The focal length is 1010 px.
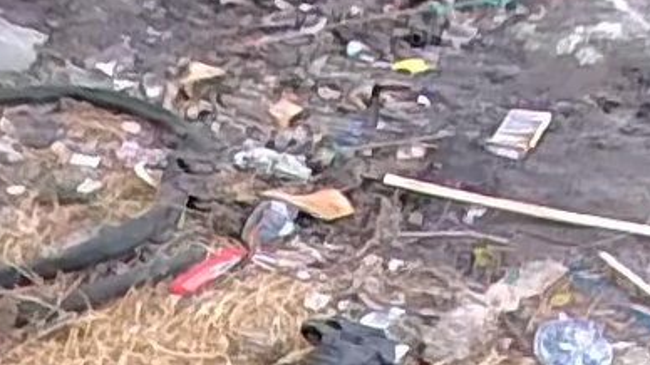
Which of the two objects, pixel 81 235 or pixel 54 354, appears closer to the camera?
pixel 54 354

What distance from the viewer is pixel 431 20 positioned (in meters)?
2.112

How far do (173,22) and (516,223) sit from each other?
3.372 feet

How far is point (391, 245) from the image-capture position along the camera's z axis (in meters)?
1.367

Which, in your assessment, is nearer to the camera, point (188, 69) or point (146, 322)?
point (146, 322)

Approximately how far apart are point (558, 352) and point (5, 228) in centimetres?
74.6

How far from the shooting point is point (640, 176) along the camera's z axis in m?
1.523

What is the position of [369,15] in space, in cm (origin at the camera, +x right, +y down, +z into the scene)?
(9.4, -35.2, 214.3)

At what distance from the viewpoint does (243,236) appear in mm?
1358

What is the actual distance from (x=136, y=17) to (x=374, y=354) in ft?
4.285

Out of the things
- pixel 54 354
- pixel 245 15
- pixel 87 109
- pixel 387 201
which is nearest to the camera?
pixel 54 354

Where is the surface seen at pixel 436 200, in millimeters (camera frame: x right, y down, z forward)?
(161, 26, 1448)

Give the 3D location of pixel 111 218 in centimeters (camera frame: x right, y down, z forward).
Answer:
(-30.0, 5.1, 141.6)

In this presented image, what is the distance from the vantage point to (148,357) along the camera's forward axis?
44.28 inches

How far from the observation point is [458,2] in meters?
2.192

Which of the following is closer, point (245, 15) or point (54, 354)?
point (54, 354)

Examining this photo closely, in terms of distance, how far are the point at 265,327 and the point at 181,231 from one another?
245 mm

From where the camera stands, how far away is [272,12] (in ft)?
7.213

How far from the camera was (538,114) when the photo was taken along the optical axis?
5.461 ft

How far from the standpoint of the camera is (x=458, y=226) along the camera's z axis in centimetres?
141.4

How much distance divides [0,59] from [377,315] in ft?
3.164

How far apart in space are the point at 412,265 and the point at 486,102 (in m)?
0.535

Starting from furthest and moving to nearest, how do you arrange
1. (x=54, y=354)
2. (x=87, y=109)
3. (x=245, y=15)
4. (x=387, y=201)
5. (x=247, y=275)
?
(x=245, y=15), (x=87, y=109), (x=387, y=201), (x=247, y=275), (x=54, y=354)
